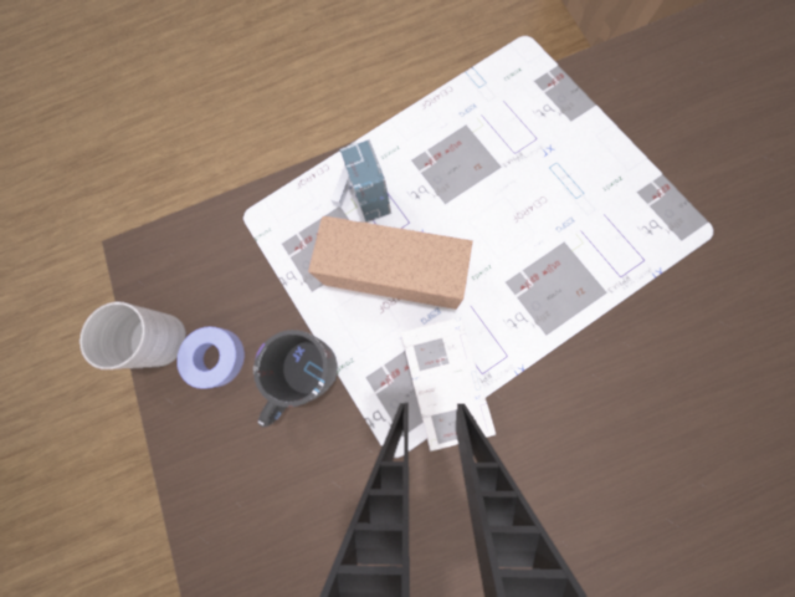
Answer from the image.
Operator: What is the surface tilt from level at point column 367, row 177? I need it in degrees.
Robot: 1°
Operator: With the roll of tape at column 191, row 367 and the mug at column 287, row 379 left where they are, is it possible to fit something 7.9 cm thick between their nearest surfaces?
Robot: no
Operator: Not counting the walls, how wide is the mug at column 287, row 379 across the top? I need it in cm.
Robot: 6.4 cm
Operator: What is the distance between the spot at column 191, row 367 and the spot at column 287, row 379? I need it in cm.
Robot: 10.7 cm
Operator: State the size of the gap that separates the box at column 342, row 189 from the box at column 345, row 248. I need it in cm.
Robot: 4.0 cm
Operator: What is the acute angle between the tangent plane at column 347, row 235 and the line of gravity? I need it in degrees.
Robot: 90°
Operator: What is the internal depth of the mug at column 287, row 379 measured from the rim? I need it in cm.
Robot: 5.5 cm
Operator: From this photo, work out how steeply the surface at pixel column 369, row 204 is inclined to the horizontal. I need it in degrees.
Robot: 90°
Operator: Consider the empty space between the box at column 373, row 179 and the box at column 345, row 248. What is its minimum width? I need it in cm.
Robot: 2.5 cm
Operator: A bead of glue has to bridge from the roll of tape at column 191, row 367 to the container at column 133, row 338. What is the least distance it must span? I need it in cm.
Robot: 0.9 cm
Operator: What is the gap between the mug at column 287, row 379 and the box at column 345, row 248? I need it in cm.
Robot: 5.9 cm
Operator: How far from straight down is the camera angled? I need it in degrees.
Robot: 12°
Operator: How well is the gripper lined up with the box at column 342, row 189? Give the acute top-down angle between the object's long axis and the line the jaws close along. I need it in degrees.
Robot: 73°
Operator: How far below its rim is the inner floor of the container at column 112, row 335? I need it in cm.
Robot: 5.8 cm
